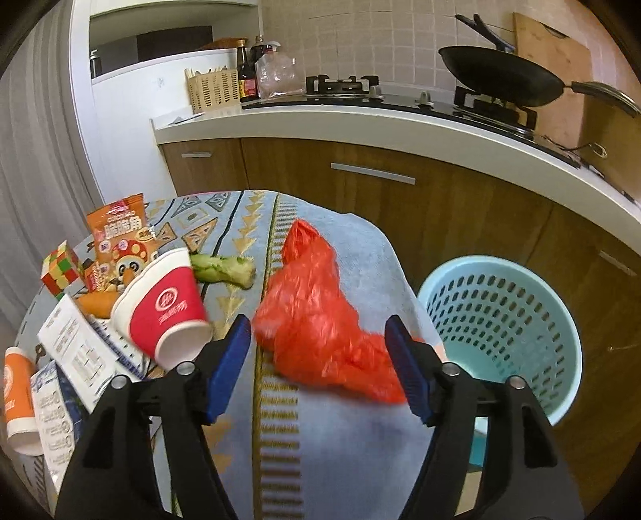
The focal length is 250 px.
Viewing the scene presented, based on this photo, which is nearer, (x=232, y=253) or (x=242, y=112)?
(x=232, y=253)

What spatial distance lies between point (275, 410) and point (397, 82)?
37.91 inches

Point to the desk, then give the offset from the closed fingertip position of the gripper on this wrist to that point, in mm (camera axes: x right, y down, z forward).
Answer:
[353, 440], offset (20, 79, -3)

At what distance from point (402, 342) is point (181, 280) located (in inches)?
6.08

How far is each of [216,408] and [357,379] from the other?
8.8 cm

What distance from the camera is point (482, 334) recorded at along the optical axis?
38.1 centimetres

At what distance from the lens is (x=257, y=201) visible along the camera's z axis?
13.24 inches

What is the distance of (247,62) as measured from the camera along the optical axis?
68.3cm

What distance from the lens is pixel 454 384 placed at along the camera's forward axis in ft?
0.212

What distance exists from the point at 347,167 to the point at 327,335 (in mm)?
328

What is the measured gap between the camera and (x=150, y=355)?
12.9 centimetres

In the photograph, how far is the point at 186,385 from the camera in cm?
6.4

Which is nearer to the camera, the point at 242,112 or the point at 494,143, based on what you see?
the point at 494,143

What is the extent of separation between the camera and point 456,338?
413 mm

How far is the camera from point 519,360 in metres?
0.298

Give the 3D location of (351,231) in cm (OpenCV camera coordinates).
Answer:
(3.6, -3.2, 27.4)

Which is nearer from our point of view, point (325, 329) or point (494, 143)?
point (325, 329)

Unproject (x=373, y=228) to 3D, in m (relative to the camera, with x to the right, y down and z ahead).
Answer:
(0.064, -0.037, 0.285)
